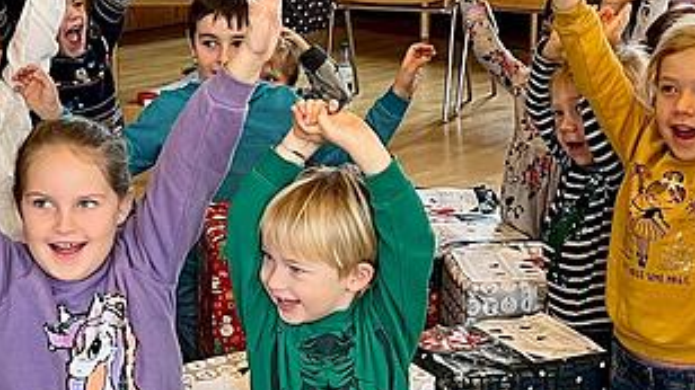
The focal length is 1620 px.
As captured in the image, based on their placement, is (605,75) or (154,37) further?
(154,37)

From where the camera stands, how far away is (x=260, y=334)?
7.75 ft

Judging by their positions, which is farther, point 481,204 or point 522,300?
point 481,204

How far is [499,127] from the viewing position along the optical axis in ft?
20.0

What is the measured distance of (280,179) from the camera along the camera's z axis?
2.31 meters

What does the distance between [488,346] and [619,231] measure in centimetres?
31

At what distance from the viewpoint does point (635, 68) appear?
2.94 m

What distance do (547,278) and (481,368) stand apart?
17.9 inches

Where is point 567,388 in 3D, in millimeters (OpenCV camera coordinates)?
(373, 329, 2716)

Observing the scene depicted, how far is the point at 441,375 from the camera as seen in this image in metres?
2.67

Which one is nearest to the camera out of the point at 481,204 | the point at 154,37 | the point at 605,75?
the point at 605,75

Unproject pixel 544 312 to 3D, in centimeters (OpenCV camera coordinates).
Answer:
(38, 22, 308)

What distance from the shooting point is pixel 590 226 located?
295 cm

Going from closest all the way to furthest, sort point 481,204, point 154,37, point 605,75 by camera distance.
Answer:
point 605,75, point 481,204, point 154,37

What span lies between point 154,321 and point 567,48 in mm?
846

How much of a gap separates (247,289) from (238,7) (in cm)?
99

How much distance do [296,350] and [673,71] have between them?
0.77m

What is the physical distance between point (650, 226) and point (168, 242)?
0.79 m

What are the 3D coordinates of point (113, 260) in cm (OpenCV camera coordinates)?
(-34, 10, 237)

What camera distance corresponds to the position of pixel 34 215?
7.61 ft

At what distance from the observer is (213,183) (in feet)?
7.85

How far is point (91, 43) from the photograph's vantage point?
12.0 ft
